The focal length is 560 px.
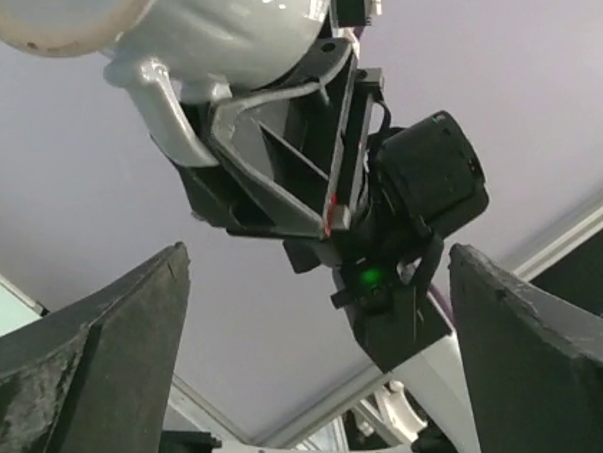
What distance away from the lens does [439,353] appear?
40.6cm

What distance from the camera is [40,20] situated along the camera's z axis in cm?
13.0

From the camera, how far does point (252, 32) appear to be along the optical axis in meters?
0.175

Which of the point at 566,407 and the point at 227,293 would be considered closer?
the point at 566,407

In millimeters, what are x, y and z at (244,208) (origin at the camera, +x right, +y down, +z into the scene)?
(-24, -8, 235)

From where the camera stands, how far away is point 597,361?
0.233 ft

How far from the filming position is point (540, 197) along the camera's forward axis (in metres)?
0.755

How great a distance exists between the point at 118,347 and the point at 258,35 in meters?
0.115

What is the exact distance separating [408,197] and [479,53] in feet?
1.354

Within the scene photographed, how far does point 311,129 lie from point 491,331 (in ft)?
0.563

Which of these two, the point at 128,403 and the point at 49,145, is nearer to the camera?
the point at 128,403

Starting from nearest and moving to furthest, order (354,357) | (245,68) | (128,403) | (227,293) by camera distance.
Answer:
(128,403)
(245,68)
(227,293)
(354,357)

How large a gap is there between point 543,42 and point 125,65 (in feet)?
2.094

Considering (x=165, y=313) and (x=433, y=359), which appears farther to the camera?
(x=433, y=359)

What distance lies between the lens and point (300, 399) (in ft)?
2.781

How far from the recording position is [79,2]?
0.129 metres

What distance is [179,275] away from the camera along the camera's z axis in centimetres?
14.2

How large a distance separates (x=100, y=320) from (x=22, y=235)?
661mm

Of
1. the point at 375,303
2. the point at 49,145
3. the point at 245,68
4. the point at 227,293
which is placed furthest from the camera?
the point at 227,293

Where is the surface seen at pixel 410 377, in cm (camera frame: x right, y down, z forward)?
(8.0, 11.0, 41.6)

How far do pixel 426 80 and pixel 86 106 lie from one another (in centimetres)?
39.8

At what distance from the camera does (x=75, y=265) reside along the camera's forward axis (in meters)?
0.710

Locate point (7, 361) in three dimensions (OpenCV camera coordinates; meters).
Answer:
(-0.039, 0.018, 0.077)
